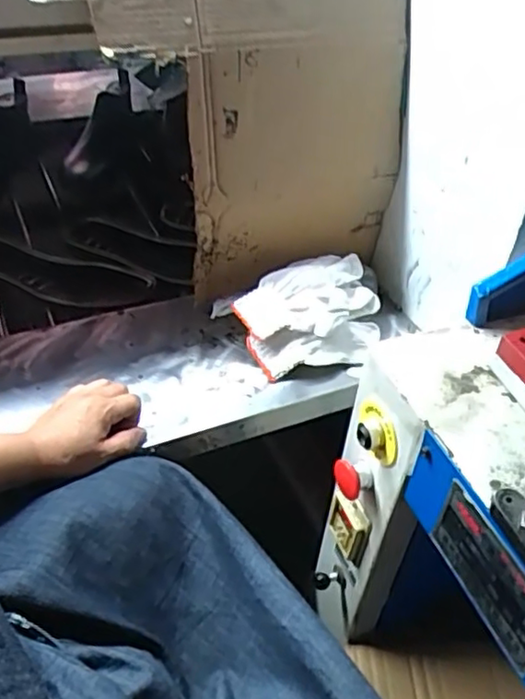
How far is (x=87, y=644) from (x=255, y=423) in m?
0.29

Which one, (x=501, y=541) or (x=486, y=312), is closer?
(x=501, y=541)

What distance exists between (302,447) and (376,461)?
0.75 meters

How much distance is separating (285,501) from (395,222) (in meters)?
0.74

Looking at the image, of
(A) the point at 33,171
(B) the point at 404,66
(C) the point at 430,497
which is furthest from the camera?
(A) the point at 33,171

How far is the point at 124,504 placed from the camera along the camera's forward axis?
59.4 cm

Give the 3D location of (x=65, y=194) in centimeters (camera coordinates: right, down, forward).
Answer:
(-31.8, -25.0, 105.5)

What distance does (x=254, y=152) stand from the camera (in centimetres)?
68.9

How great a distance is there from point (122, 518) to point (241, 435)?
184 millimetres

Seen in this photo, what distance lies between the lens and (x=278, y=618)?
20.70 inches

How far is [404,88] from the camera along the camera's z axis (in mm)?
749

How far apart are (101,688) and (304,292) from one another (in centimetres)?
47.2

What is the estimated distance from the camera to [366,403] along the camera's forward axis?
56.9 centimetres

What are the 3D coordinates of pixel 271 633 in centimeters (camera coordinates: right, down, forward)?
(0.7, 23.8, 53.6)

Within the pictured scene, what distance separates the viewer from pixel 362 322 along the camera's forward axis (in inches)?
31.56

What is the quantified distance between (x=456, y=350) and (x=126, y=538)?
33.7cm

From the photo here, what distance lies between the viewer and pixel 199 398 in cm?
73.3

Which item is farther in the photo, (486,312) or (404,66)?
(404,66)

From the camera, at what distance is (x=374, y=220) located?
836 mm

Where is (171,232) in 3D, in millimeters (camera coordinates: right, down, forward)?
(-138, -178, 990)

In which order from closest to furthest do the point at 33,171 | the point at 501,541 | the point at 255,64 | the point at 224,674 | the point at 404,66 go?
the point at 501,541, the point at 224,674, the point at 255,64, the point at 404,66, the point at 33,171

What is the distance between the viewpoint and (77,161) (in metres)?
1.03
